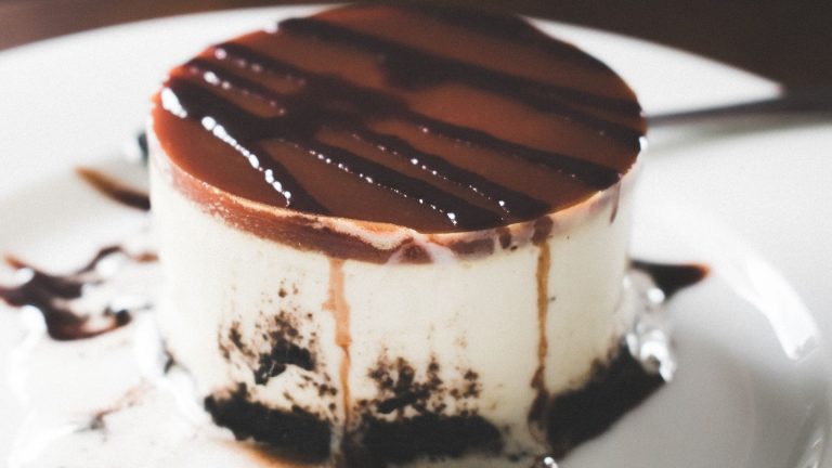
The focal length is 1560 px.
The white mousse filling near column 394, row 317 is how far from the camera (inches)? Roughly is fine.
I'd estimate 9 inches.
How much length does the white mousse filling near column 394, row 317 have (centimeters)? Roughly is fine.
around 7 centimeters
